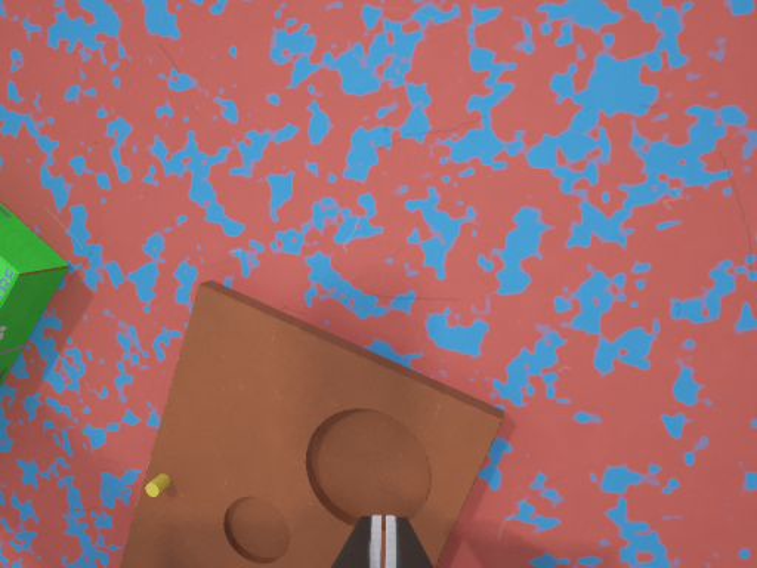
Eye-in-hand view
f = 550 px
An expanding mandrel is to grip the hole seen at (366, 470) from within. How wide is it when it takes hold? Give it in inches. About 1.6 inches.
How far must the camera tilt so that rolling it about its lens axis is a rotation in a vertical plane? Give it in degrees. About 73 deg.
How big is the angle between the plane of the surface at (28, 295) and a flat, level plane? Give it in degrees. About 90 deg.
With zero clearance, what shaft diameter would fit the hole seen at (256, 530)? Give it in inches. About 1.0 inches.
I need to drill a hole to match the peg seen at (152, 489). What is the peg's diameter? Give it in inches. About 0.2 inches.
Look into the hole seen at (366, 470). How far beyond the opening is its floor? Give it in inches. About 0.2 inches.
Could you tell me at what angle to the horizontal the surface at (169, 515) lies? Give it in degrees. About 0 deg.
